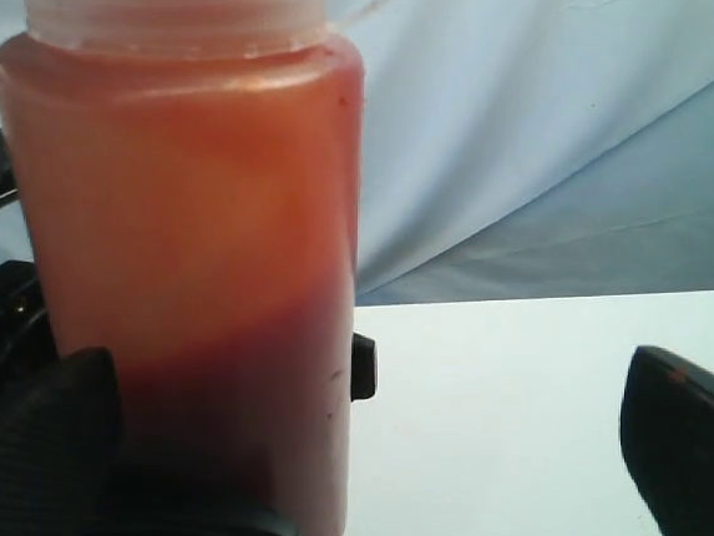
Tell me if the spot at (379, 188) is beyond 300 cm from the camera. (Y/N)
N
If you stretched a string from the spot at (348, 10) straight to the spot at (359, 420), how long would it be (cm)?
76 cm
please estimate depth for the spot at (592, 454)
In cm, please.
44 cm
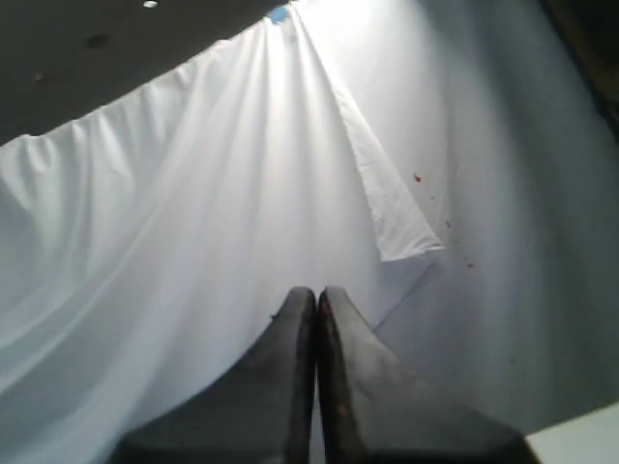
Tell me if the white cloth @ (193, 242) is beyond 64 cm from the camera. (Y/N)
Y
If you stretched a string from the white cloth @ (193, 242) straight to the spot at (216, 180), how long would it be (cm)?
17 cm
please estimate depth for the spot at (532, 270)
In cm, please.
117 cm
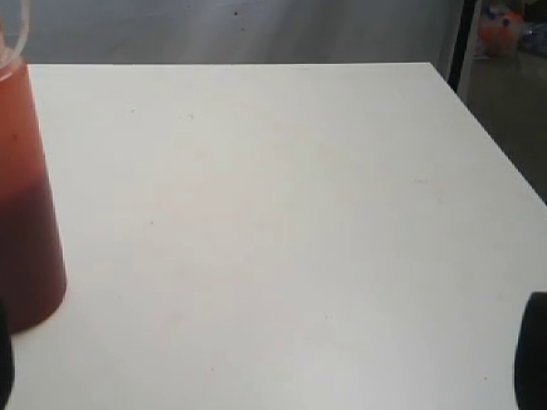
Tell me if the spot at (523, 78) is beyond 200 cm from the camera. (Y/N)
Y
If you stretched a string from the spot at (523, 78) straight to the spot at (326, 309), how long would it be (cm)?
246 cm
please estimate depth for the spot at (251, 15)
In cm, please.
118 cm
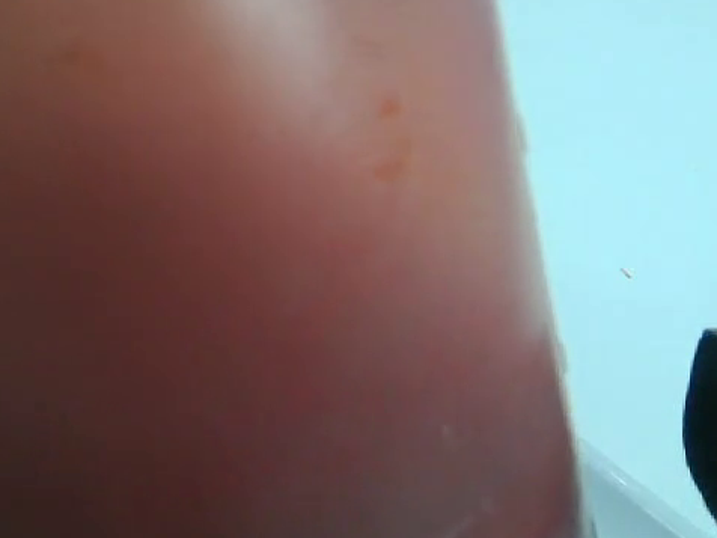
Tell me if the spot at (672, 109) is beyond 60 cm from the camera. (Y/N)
N
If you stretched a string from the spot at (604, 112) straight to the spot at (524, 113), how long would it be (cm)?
4 cm
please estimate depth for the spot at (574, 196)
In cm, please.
31 cm
